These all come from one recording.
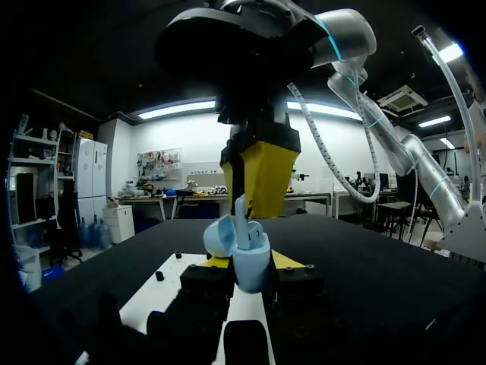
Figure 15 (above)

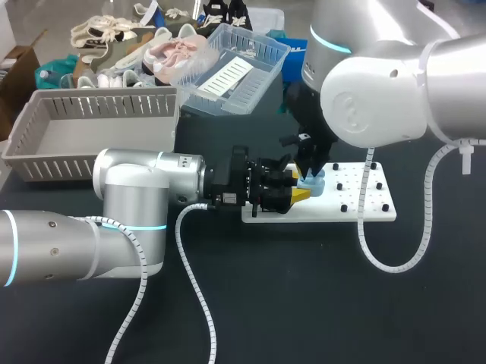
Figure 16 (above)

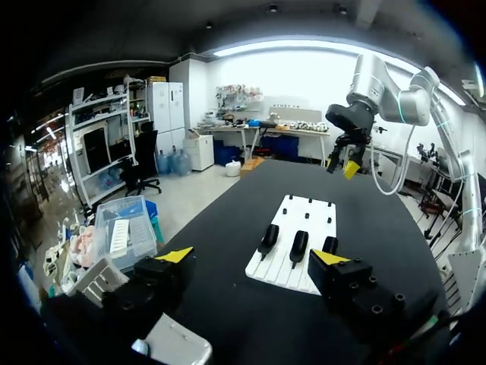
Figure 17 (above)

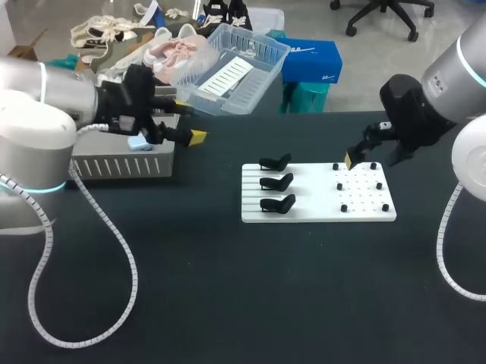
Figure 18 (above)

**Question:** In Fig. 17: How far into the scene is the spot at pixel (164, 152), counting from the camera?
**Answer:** about 285 cm

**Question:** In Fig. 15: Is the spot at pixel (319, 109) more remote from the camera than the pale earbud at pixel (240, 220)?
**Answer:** yes

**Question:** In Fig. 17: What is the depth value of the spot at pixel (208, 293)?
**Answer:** about 22 cm

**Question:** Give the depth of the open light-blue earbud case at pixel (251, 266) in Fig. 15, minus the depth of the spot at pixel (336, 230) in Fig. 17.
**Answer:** -26 cm

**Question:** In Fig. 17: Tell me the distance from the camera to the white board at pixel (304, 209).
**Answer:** about 42 cm

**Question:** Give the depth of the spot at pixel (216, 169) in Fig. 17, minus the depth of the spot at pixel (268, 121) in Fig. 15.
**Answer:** 283 cm

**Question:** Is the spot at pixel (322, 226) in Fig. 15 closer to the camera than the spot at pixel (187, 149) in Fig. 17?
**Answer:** yes

